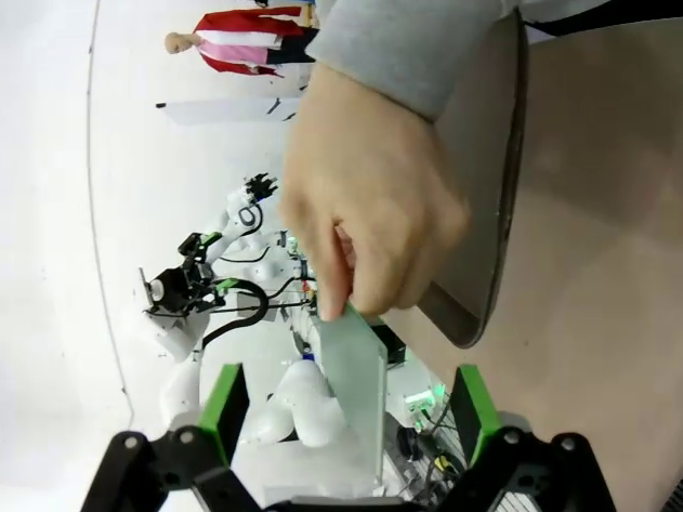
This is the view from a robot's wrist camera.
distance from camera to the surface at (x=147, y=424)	3.2 m.
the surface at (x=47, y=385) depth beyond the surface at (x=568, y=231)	2.4 m.
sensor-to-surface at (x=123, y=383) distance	3.1 m.
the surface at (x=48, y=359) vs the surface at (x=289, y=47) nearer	The surface at (x=289, y=47).
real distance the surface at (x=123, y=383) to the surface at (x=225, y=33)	3.1 m.
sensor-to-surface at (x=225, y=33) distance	1.9 m.
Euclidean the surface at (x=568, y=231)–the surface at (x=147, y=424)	3.9 m.
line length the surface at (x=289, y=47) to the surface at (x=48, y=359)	3.4 m.
